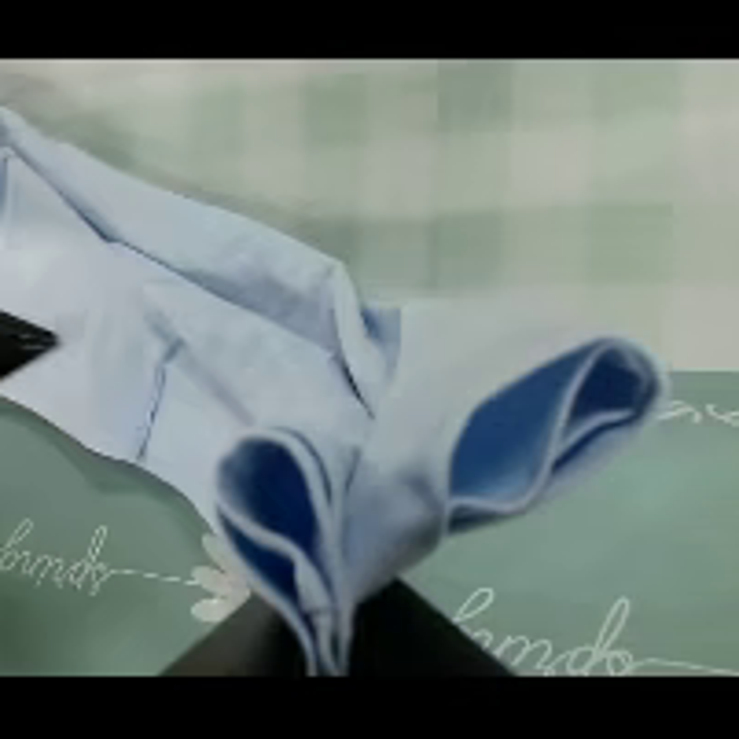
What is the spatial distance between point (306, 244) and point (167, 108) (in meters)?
0.13

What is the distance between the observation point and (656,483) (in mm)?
392

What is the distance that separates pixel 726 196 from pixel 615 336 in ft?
0.25

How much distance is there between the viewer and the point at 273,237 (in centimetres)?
47.2

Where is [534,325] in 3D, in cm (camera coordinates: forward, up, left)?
(41.8, 2.1, -8.1)

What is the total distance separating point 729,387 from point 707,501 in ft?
0.17

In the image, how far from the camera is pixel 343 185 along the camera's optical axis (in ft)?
1.53

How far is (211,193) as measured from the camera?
502 millimetres

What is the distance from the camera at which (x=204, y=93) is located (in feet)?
1.66

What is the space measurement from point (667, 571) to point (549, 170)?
0.649 ft

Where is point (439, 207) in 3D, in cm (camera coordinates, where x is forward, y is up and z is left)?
(44.4, 8.4, -3.6)

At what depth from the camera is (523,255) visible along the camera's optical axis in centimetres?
42.5

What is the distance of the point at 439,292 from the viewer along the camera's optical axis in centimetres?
44.1

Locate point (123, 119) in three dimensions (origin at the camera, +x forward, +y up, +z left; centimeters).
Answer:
(53.0, 15.7, 15.5)

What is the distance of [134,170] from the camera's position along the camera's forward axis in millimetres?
526

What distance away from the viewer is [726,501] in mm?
380

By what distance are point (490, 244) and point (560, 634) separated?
195mm

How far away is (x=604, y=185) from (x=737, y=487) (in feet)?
0.50
